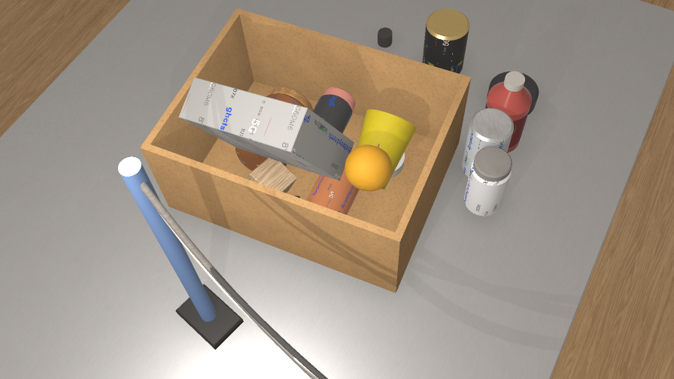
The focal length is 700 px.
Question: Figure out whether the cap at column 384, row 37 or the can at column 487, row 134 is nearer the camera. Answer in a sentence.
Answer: The can is nearer.

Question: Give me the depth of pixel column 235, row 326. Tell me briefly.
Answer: Roughly 1.032 m.

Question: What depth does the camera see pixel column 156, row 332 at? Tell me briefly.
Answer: Around 1.043 m.

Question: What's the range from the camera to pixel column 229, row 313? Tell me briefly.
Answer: Depth: 1.037 m.

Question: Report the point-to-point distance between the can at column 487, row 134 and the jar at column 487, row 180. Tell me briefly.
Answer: ~0.075 m

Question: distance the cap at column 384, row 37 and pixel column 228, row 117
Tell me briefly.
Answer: Around 0.463 m.

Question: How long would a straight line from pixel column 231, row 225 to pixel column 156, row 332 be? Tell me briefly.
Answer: Around 0.197 m, point to point.

